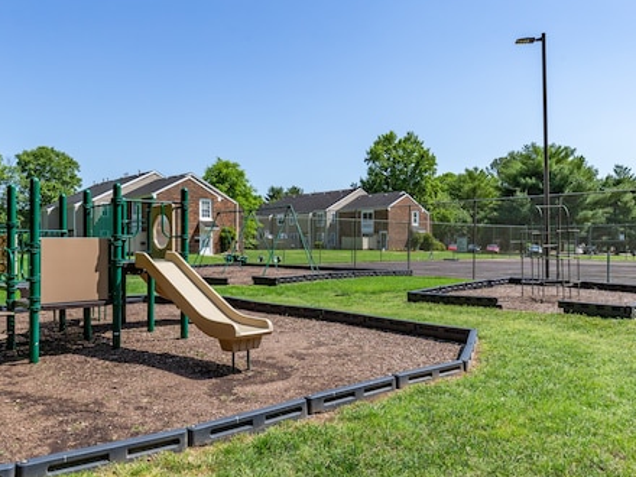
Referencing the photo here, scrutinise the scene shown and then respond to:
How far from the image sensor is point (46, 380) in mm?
5811

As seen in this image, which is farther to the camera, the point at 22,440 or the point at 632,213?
the point at 632,213

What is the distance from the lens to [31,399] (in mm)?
5091

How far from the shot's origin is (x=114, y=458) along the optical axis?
3.58 m

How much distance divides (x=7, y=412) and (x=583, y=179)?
5294cm

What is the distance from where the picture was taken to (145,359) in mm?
6995

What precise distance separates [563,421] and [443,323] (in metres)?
5.23

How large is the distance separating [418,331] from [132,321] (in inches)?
207

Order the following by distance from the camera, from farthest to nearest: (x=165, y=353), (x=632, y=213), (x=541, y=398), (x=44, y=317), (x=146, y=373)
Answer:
(x=632, y=213) > (x=44, y=317) > (x=165, y=353) > (x=146, y=373) > (x=541, y=398)

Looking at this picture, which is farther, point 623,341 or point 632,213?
point 632,213

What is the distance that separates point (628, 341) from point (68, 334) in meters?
8.61

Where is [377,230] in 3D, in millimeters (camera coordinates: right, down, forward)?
(6152, -830, 57065)

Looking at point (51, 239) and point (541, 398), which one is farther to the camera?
point (51, 239)

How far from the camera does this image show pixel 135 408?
4.88 meters

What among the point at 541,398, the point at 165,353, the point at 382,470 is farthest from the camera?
the point at 165,353

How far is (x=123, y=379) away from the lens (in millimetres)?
5933

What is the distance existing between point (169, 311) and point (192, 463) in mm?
8195

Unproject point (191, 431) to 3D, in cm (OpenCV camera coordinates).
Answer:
(-93, 142, 394)

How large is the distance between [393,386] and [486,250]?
47.9 m

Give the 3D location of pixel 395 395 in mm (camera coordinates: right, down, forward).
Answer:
(735, 1509, 5296)

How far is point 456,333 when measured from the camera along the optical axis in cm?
836

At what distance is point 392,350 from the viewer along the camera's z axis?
7.66m

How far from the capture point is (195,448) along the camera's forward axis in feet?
12.9
